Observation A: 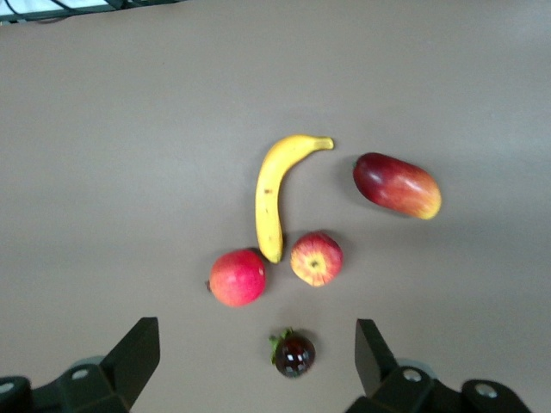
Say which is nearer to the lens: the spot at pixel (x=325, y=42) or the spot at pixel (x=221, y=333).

The spot at pixel (x=325, y=42)

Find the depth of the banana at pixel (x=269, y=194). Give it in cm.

About 45.3 centimeters

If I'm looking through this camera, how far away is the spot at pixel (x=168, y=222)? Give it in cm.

About 51.6 centimeters

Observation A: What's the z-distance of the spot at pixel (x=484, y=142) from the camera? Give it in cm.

About 44.4 centimeters

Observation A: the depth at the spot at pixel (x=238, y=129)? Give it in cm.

About 48.5 centimeters

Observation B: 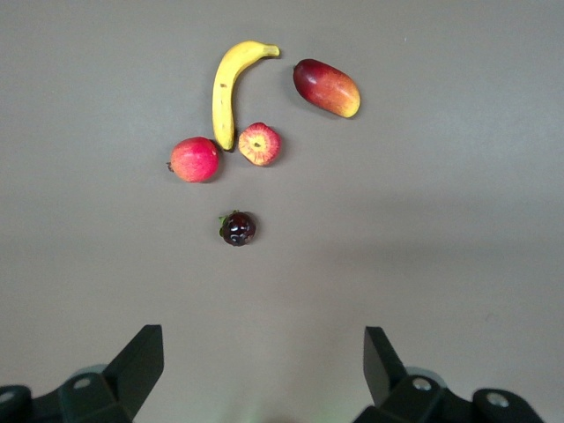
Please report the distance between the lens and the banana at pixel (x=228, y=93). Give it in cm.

About 56.6 centimeters

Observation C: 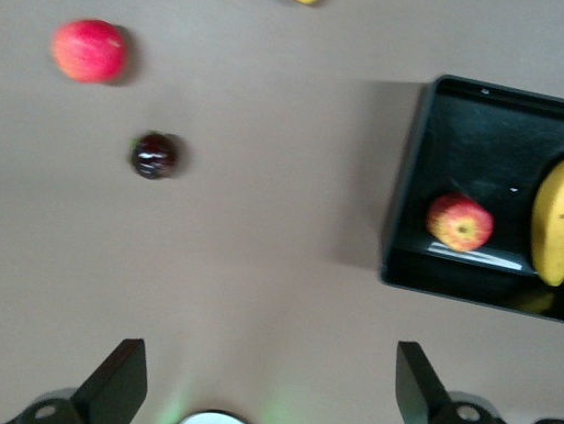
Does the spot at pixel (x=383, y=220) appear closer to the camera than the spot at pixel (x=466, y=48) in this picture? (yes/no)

No

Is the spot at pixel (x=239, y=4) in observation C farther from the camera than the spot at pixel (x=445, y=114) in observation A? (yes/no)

Yes

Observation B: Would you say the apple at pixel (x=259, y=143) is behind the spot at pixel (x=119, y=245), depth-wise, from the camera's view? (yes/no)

No

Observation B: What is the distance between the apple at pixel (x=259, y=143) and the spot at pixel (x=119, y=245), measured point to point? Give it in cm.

About 34.3 centimeters

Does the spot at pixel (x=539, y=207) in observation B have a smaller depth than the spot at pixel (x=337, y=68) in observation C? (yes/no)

No

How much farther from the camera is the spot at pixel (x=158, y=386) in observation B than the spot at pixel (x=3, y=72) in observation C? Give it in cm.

12.4 centimeters

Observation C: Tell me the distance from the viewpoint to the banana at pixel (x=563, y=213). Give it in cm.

About 50.3 centimeters

